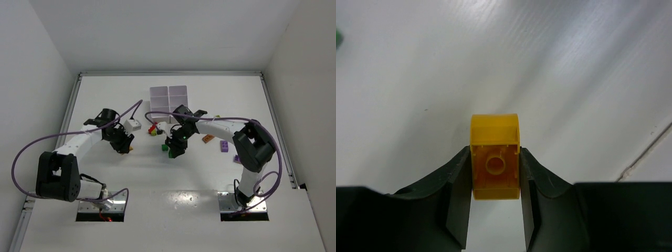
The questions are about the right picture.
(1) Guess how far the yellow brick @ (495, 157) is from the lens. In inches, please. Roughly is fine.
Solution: 5in
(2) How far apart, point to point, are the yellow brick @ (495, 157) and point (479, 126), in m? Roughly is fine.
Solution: 0.02m
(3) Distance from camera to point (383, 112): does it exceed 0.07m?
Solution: yes
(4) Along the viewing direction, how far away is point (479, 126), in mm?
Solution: 133mm
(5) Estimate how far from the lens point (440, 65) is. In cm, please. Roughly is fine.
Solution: 17cm
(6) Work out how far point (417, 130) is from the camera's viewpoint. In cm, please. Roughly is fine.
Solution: 19cm
